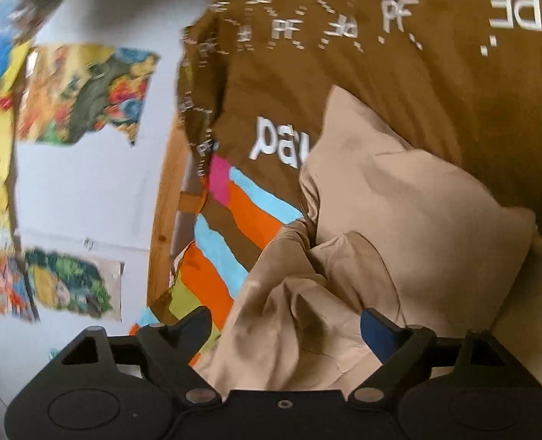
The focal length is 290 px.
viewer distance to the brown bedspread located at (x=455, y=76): 13cm
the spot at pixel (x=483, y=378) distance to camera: 5cm
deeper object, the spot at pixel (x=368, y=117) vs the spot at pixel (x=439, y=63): the spot at pixel (x=368, y=117)
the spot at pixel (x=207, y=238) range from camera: 63cm
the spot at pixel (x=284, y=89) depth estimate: 34cm
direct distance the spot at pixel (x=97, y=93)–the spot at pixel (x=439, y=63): 71cm
